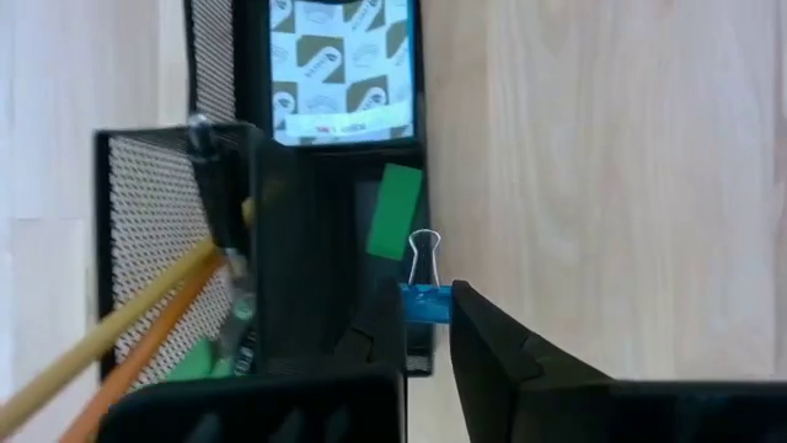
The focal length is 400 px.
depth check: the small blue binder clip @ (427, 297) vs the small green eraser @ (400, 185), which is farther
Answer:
The small green eraser
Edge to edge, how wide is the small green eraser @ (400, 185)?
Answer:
About 1.8cm
